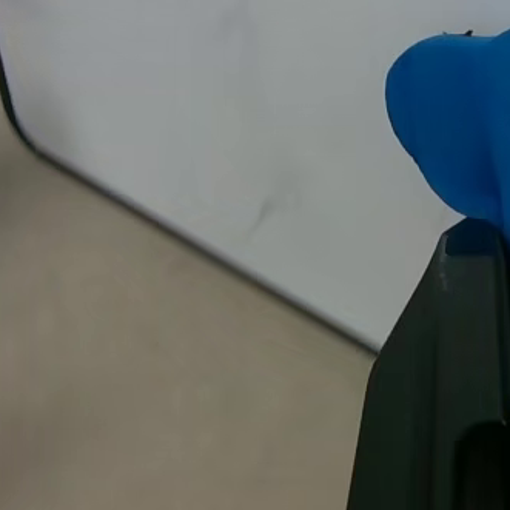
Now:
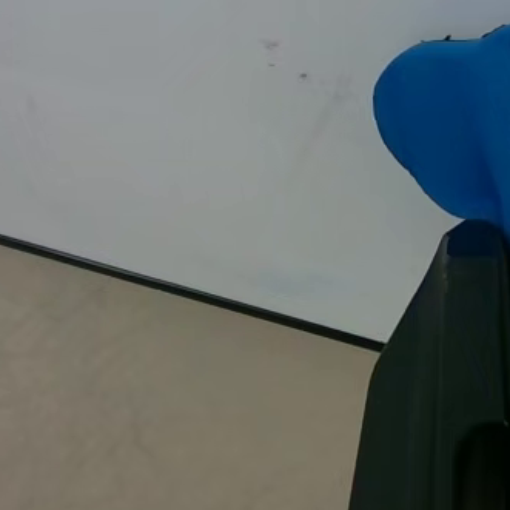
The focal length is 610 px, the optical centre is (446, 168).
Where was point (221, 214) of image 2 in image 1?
out of view
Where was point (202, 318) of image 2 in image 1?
hidden
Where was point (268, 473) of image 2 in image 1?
out of view
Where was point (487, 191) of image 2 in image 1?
on the gripper
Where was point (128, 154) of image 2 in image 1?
out of view
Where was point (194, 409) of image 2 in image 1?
out of view
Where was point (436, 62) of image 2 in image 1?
on the gripper
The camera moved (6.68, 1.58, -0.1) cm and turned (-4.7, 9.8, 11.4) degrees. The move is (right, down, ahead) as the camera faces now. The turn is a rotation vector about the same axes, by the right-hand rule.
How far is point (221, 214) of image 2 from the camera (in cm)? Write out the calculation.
Same point in image 1: out of view, so can't triangulate
Estimated depth ~ 13.6 cm
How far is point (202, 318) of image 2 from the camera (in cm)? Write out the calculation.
Same point in image 1: hidden, so can't triangulate
Estimated depth ~ 16.4 cm
